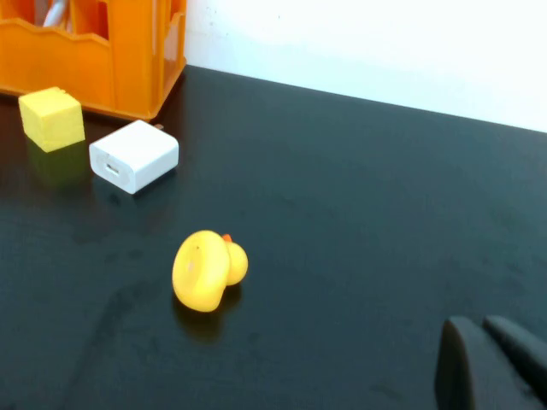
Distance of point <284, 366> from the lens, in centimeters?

Roughly 32.5 cm.

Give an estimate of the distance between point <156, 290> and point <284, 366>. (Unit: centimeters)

Roughly 9.9 cm.

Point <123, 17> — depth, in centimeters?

Roughly 42.7 cm.

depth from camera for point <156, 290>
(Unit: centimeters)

Roughly 35.2 cm.

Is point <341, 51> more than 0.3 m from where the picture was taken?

Yep.

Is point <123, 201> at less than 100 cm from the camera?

Yep.

